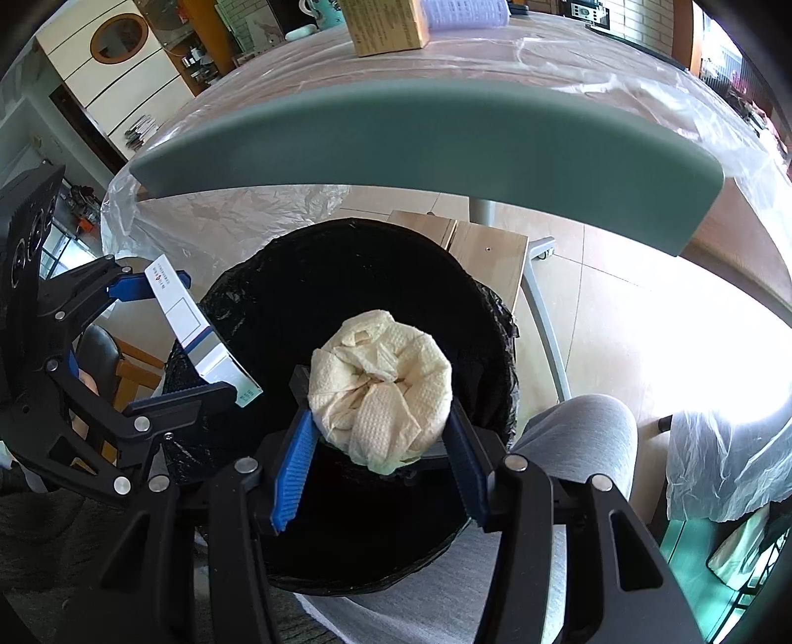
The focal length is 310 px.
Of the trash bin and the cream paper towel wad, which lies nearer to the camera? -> The cream paper towel wad, it seems.
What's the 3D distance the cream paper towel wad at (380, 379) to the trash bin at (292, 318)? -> About 180 millimetres, straight-line.
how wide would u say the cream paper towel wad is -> My estimate is 51 millimetres.
